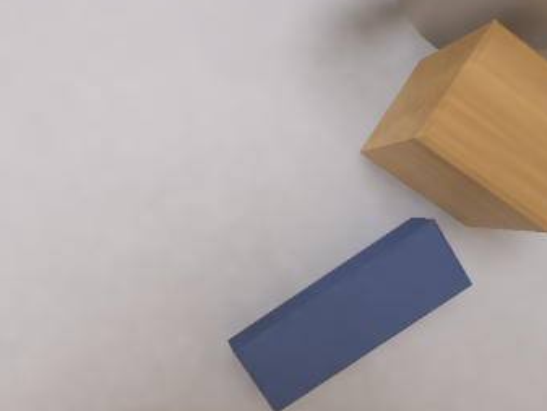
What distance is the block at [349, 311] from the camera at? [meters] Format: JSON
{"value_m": 0.154}

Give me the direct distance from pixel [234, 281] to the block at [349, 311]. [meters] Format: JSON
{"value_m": 0.038}

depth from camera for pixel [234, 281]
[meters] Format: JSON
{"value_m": 0.161}

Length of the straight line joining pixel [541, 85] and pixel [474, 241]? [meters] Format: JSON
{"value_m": 0.058}

